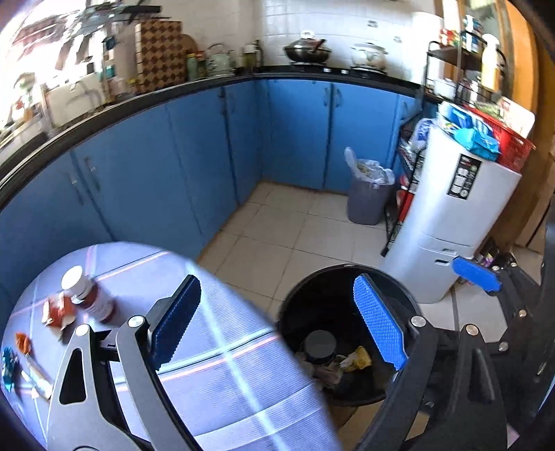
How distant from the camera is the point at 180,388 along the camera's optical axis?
13.6cm

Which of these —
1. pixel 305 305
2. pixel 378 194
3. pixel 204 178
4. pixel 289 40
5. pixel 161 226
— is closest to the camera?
pixel 305 305

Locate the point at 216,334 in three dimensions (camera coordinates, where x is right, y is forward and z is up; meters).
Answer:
(-0.058, 0.182, -0.107)

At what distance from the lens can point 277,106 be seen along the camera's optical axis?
1139 mm

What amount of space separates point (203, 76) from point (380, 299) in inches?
64.53

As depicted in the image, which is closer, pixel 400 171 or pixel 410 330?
pixel 410 330

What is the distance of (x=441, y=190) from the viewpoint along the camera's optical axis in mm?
489

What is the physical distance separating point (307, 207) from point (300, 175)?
23.3cm

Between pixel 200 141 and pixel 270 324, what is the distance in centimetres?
81.3

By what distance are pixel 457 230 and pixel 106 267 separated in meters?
0.890

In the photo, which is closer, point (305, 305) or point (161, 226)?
point (305, 305)

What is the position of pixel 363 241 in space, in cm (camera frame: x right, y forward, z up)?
(47.0, 109.4, -9.7)

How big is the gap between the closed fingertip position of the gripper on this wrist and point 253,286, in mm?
817

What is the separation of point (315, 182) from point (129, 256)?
1.274 m

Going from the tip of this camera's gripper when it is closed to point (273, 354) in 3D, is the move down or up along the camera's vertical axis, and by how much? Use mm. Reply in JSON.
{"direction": "down", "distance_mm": 83}

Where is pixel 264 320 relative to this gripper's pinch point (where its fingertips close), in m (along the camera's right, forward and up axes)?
(-0.012, 0.067, -0.062)

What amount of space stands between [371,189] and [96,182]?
1141mm

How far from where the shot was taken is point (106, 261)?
24.2 cm

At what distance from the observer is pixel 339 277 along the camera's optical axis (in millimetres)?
334

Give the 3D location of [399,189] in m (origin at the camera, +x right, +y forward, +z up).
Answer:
(0.711, 1.081, 0.195)

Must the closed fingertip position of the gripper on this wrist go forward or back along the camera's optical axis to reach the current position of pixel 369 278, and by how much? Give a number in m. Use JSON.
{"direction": "back", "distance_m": 0.029}

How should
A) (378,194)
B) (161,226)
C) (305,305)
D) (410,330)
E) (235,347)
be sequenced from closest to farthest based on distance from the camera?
(410,330) → (235,347) → (305,305) → (161,226) → (378,194)

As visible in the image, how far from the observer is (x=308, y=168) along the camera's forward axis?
1347mm

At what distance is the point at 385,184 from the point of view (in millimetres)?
979

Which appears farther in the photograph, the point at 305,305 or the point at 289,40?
the point at 289,40

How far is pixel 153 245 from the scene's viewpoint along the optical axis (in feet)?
2.249

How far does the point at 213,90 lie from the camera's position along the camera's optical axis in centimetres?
77.6
